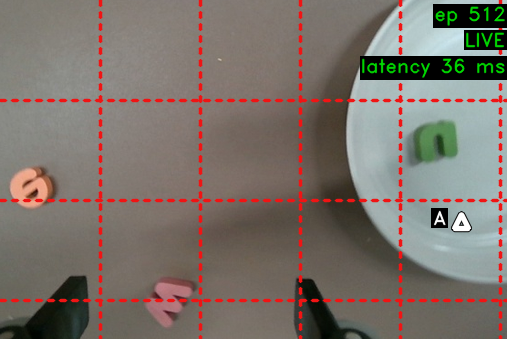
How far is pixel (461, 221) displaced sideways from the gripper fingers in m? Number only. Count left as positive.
-0.177
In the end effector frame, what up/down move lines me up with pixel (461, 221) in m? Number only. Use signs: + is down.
-0.008
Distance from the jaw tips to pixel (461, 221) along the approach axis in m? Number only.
0.072
